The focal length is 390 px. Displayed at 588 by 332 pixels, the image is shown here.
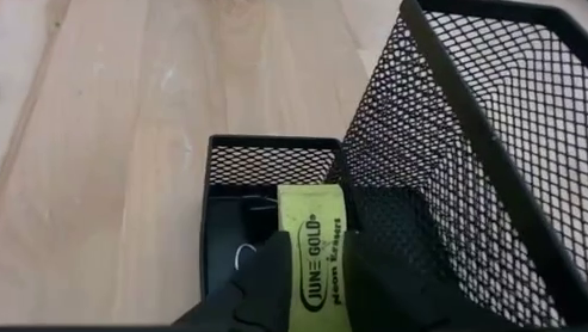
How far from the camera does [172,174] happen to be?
0.575ft

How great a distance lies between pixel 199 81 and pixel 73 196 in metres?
0.094

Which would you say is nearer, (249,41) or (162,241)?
(162,241)

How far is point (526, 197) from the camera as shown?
85 millimetres

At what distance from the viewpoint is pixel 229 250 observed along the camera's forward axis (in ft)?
0.506

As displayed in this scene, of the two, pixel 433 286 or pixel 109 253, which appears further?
pixel 109 253

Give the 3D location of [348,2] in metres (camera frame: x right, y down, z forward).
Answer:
(0.043, -0.129, 0.311)

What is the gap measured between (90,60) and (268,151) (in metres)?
0.126

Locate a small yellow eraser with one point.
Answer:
(319, 262)

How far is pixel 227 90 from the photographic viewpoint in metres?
0.219

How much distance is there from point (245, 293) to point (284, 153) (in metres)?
0.097

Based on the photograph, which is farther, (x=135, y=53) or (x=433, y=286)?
(x=135, y=53)

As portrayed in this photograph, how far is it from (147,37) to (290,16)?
10.3 centimetres

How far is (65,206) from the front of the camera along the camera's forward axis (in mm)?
154

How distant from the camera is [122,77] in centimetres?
20.7

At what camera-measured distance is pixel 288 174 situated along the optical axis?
16.8 centimetres

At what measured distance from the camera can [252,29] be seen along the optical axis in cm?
26.1

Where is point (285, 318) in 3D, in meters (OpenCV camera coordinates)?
(-0.002, 0.034, 0.085)
